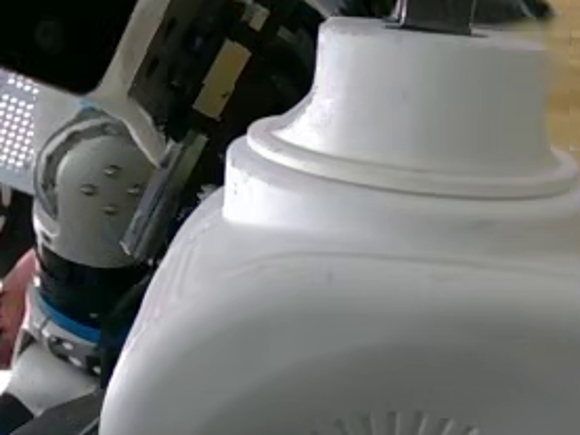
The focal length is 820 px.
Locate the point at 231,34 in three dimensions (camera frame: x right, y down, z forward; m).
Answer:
(-0.015, -0.046, 0.213)

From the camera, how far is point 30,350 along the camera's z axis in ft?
1.205

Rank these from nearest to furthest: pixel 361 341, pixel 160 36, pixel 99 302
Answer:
1. pixel 361 341
2. pixel 160 36
3. pixel 99 302

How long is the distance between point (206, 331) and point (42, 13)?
0.442 feet

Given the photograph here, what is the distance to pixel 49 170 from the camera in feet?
1.004

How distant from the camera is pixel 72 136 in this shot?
29.8 centimetres

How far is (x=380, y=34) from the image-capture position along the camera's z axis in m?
0.073

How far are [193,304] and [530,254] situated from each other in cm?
3.0

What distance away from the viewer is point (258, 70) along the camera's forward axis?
0.222 metres

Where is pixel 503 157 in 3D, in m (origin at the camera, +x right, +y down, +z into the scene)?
(0.019, -0.005, 0.075)

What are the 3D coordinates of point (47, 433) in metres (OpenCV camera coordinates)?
(-0.024, 0.022, 0.080)

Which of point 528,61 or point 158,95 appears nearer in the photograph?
point 528,61

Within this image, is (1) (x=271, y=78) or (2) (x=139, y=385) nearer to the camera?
(2) (x=139, y=385)

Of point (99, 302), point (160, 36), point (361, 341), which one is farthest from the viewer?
point (99, 302)

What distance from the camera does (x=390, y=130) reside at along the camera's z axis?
7.4cm

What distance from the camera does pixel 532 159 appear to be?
76 millimetres

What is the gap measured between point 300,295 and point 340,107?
0.062 feet

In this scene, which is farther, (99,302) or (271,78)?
(99,302)

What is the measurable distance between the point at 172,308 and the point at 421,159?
26mm

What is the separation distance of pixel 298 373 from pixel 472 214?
2.0 centimetres

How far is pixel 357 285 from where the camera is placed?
68mm

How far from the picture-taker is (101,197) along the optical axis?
308 mm
